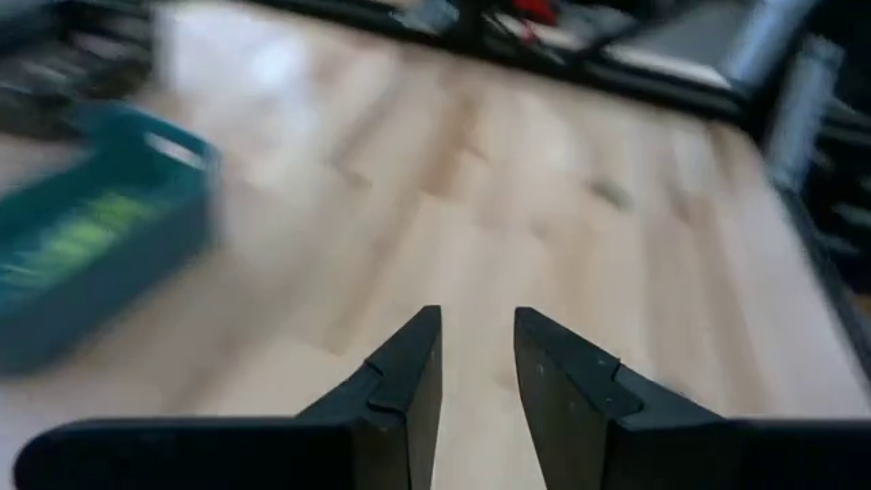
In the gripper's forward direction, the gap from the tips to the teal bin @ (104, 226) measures 16 cm.
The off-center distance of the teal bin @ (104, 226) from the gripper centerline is 22 cm left.
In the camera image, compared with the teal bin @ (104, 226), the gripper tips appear lower.
